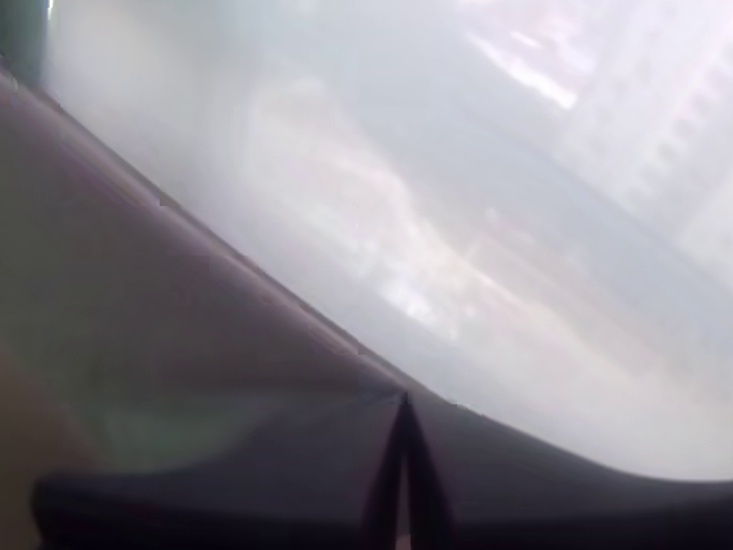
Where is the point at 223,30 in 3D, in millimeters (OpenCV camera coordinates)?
(-241, -399, 790)

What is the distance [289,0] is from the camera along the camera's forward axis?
2.290 feet

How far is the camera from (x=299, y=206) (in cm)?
89.9

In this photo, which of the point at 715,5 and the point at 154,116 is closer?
the point at 715,5

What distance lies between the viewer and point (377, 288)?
0.898m

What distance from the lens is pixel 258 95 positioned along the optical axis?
2.694 feet

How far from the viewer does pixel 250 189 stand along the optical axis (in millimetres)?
948

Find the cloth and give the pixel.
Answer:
(82, 265)

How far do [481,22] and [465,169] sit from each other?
200 millimetres

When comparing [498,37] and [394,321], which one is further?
[394,321]

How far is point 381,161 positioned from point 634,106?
14.42 inches

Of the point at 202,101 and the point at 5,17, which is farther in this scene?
the point at 5,17

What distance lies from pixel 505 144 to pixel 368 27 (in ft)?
0.796

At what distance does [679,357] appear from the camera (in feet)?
2.120

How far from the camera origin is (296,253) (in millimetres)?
966

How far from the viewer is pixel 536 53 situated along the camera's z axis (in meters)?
0.559

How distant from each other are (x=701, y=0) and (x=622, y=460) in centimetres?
72.4

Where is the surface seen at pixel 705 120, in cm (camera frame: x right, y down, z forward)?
(37.2, -17.1, 48.3)
